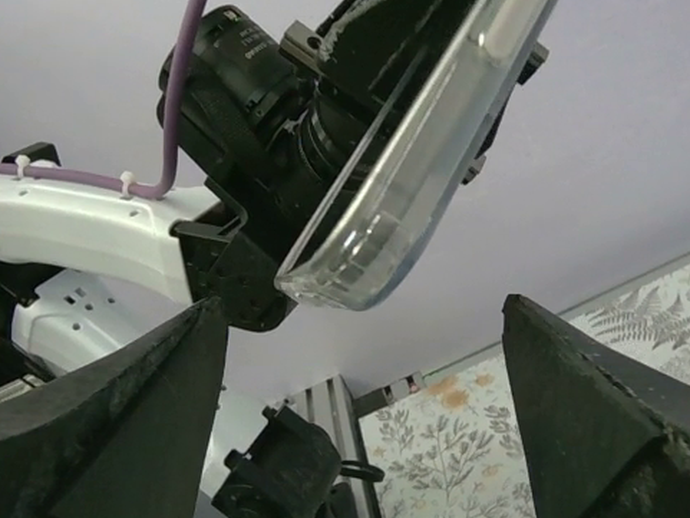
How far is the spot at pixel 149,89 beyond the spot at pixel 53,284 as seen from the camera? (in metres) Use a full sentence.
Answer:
The camera's distance to the spot at pixel 149,89 is greater than its distance to the spot at pixel 53,284 by 0.218 metres.
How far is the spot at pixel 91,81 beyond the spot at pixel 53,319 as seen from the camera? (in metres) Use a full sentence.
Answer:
The camera's distance to the spot at pixel 91,81 is greater than its distance to the spot at pixel 53,319 by 0.223 metres.
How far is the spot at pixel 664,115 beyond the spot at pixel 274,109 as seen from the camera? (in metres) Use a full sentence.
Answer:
The camera's distance to the spot at pixel 664,115 is greater than its distance to the spot at pixel 274,109 by 0.456 metres.
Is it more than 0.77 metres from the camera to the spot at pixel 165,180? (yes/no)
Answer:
No.
